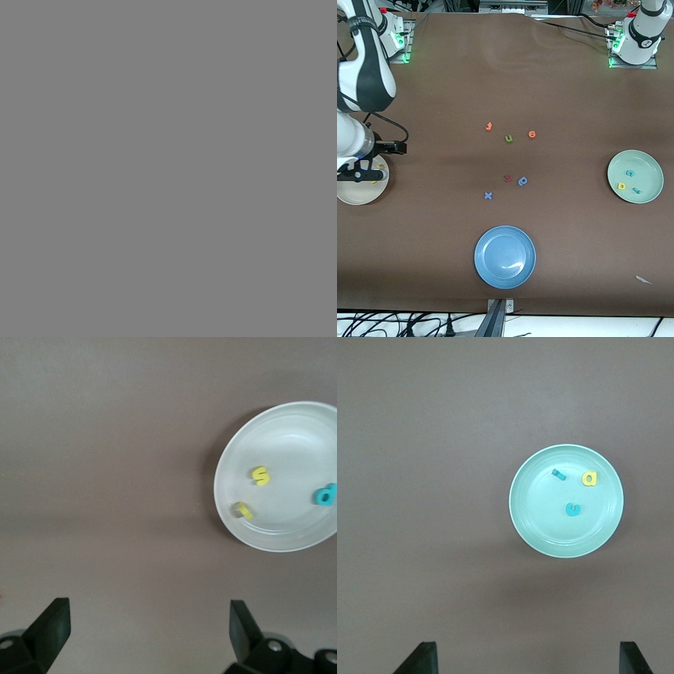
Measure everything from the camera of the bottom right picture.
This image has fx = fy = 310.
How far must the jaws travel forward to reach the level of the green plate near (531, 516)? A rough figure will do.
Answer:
39cm
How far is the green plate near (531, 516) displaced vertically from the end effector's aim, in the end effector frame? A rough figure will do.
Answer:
up: 5cm
